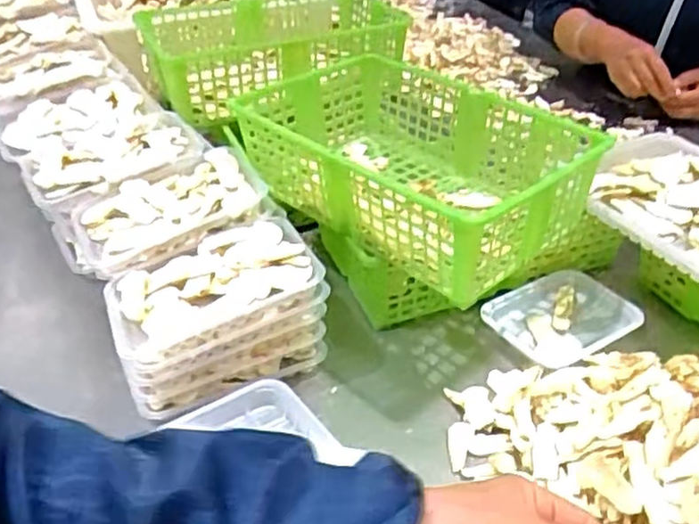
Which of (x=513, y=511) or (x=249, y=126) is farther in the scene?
(x=249, y=126)

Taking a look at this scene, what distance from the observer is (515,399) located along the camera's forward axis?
62.5 cm

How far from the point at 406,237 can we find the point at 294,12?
0.638 m

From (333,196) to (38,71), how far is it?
0.532 metres

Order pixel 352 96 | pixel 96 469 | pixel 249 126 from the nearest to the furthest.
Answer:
1. pixel 96 469
2. pixel 249 126
3. pixel 352 96

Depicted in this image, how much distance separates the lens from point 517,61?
1.260 metres

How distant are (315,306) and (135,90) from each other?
44.9cm

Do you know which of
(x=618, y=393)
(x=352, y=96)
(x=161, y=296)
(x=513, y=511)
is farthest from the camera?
(x=352, y=96)

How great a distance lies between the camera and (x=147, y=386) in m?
0.625

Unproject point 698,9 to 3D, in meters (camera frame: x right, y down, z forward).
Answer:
(0.537, -0.389, 1.053)

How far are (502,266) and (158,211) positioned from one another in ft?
1.124

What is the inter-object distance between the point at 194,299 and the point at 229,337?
0.052 meters

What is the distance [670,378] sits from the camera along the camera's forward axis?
22.52 inches

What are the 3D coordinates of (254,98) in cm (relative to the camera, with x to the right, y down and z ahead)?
(-9.9, -17.1, 74.1)

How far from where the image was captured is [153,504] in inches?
11.61

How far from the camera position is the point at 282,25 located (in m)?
1.144

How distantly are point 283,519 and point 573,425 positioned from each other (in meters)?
0.319

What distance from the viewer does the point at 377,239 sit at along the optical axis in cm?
65.5

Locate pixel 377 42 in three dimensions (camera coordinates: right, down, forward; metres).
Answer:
(0.038, -0.298, 0.951)

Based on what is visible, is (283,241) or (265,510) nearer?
(265,510)

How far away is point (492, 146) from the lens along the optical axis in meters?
0.748

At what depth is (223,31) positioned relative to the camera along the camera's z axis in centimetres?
116.7

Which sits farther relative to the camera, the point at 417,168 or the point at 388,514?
the point at 417,168
